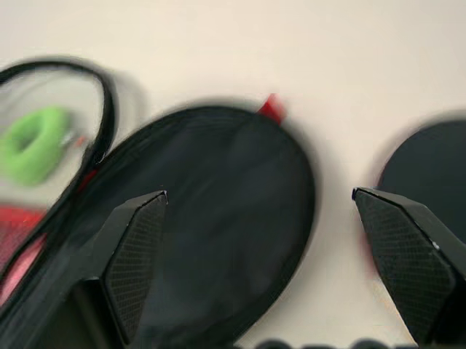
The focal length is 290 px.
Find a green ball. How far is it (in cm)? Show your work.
Position in the image: (31, 147)
Edges: (34, 112), (34, 185)
Apparent span = 185 − 112 = 73 px
True span ≈ 6.7 cm
Depth = focal length × true span / apparent span = 290 × 6.7 / 73 = 26.6 cm
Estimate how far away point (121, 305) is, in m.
0.07
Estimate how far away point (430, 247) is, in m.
0.07
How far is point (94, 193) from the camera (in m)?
0.23
